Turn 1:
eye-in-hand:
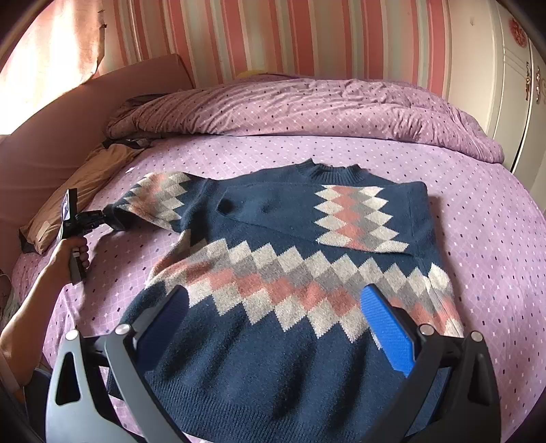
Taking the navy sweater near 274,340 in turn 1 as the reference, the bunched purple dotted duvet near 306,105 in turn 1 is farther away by 17.0 inches.
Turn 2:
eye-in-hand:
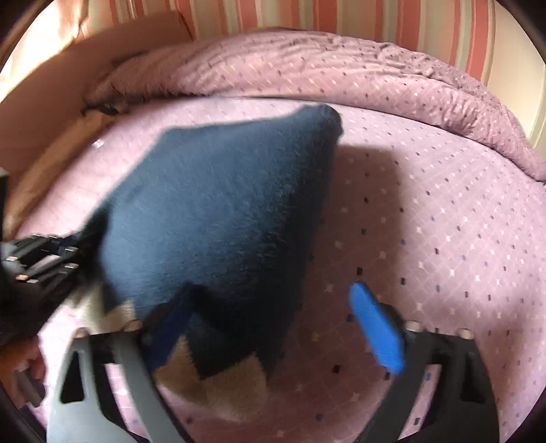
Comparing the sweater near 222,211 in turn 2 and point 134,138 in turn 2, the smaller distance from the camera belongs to the sweater near 222,211 in turn 2.
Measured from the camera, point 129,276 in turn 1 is 13.1 inches away.
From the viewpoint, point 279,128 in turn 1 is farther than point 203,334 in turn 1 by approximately 17.9 inches.
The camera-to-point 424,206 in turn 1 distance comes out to 13.5 inches.
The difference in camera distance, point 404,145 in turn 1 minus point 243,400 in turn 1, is 17.2 inches.
